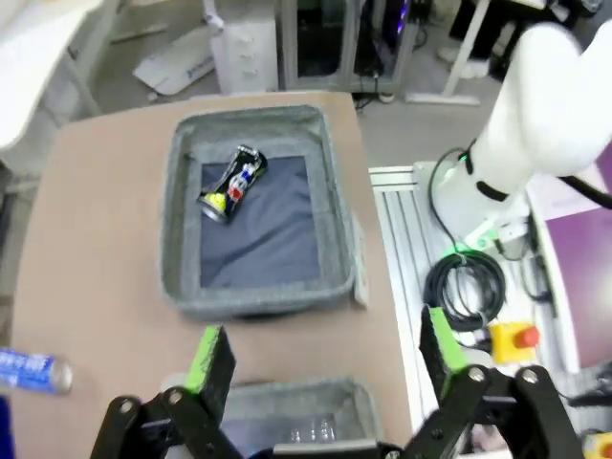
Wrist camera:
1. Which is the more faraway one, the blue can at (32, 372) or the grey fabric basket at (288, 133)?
The grey fabric basket
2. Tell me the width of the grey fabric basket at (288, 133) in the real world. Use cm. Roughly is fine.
~22 cm
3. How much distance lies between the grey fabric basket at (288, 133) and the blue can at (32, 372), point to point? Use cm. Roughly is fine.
~52 cm
